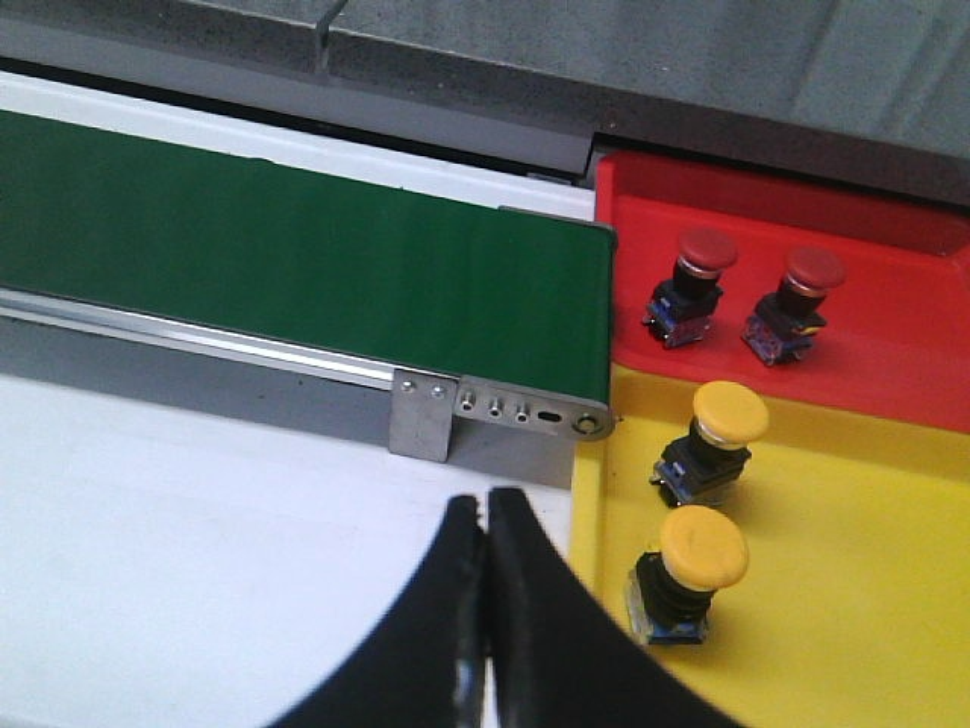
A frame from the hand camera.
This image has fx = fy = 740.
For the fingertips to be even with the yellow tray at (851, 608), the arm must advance 0.218 m.
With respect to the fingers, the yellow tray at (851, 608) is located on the right.
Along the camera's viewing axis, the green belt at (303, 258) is 0.421 m out.
